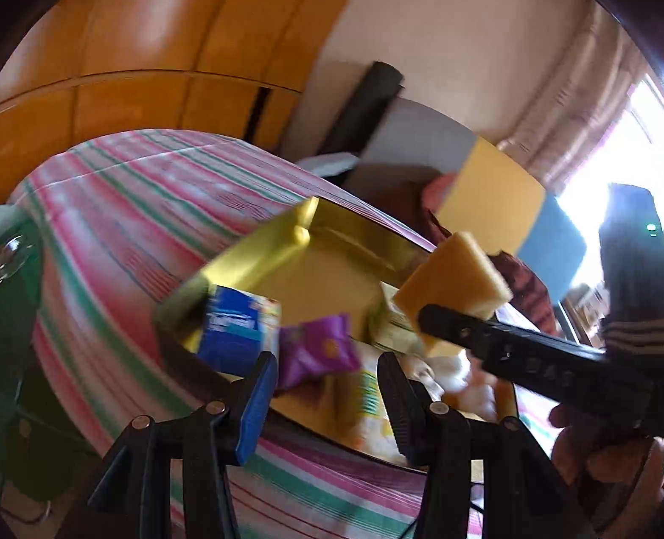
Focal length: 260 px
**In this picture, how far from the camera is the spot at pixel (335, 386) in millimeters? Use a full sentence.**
The distance between the lens and the spot at pixel (335, 386) is 178 millimeters.

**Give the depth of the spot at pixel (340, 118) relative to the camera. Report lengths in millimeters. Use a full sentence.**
The spot at pixel (340, 118) lies at roughly 1031 millimeters from the camera.

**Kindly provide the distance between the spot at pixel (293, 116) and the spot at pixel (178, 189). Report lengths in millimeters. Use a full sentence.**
A straight line from the spot at pixel (293, 116) to the spot at pixel (178, 189) would be 1150 millimeters long.

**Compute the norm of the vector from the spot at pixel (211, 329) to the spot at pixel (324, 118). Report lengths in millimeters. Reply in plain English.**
Straight-line distance, the spot at pixel (211, 329) to the spot at pixel (324, 118): 1331 millimeters.

